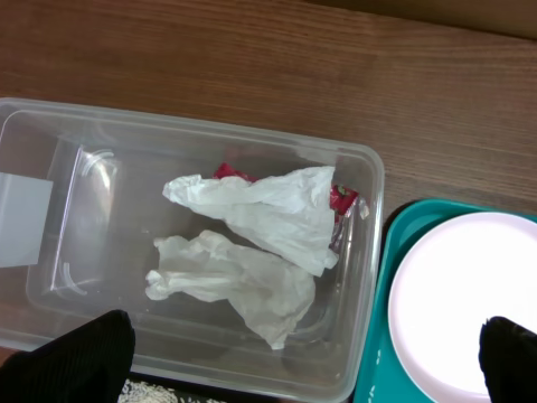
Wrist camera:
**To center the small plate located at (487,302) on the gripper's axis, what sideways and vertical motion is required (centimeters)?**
right 16.9, then down 16.4

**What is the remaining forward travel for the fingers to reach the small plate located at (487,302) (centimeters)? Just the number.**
19.6

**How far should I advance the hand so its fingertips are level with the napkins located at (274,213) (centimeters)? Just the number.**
21.2

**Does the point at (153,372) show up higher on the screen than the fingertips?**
no

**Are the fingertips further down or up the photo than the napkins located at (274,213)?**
down

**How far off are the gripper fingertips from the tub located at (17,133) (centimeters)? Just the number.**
34.2

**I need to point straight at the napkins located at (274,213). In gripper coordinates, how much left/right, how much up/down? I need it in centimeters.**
left 3.0, then down 7.7

